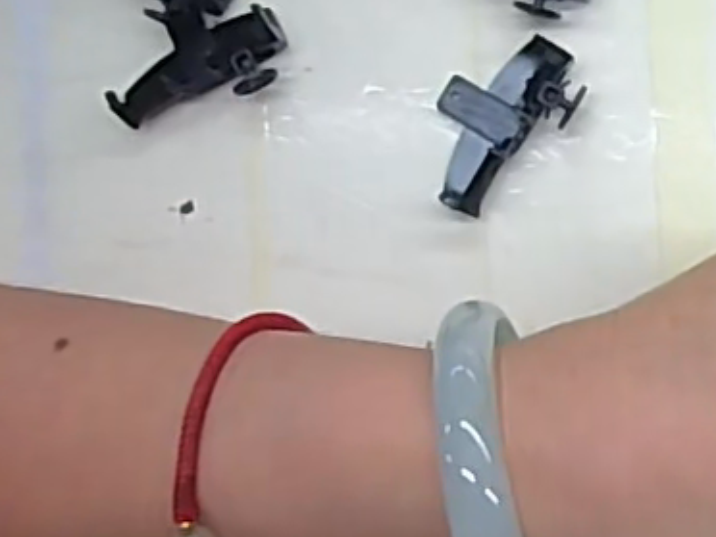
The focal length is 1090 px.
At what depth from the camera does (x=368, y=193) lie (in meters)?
0.249

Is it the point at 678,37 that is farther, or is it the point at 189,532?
the point at 678,37

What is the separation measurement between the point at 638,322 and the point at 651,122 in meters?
0.079

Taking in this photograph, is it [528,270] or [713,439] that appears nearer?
[713,439]

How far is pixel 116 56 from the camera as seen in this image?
26.9cm

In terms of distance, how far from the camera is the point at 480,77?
24.2cm

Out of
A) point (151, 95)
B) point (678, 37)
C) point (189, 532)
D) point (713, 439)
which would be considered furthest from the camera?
point (151, 95)

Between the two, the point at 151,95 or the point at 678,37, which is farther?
the point at 151,95

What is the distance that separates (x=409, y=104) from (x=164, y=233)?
2.56 inches

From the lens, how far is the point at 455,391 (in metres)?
0.169

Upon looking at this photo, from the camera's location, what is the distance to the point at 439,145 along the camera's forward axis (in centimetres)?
24.5

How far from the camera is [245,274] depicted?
0.845 ft

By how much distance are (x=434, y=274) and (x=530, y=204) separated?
0.087 feet

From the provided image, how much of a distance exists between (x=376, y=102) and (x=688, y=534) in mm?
129

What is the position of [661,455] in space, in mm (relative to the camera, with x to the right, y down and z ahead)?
(42, 26, 152)

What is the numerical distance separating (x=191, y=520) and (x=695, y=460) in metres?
0.082

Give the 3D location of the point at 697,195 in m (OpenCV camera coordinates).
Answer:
(0.073, -0.015, 0.229)

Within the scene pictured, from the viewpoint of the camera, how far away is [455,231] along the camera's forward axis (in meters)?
0.243

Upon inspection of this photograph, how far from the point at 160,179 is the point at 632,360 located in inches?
5.50

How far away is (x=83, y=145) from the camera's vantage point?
27.2cm

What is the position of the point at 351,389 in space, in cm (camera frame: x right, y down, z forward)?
(-0.1, 1.9, 17.5)

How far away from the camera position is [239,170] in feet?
0.852

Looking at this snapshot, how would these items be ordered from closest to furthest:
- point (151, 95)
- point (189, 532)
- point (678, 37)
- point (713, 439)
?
point (713, 439) < point (189, 532) < point (678, 37) < point (151, 95)
